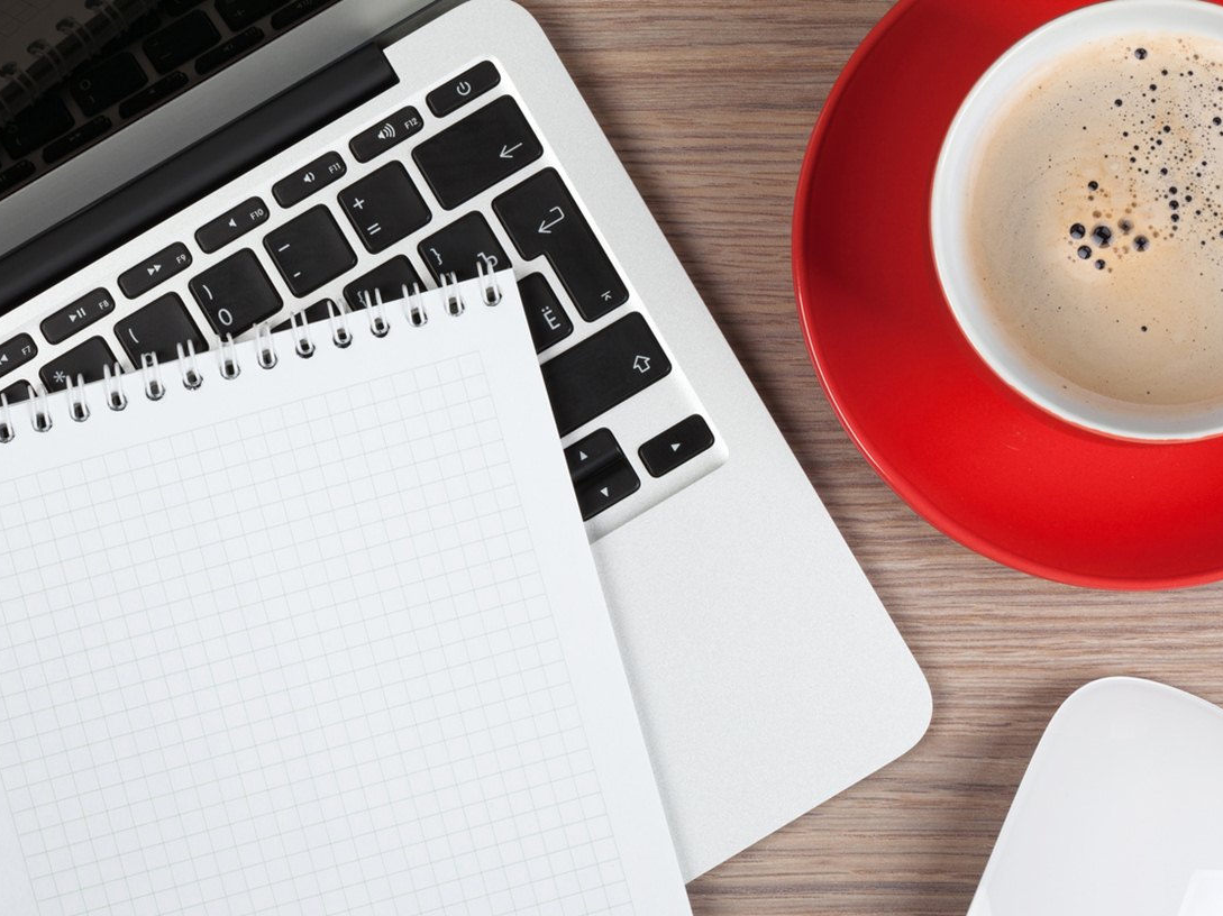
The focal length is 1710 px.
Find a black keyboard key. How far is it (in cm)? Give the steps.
Location: (560, 241)
Edges: (518, 185), (613, 308)
Size in the image = √((613 - 518)² + (308 - 185)²) = 155 px
Real size ≈ 3.5 cm
Depth = focal length · real size / size in the image = 1710 · 3.5 / 155 = 38.6 cm
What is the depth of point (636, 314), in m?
0.387
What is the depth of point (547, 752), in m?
0.378
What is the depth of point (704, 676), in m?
0.384
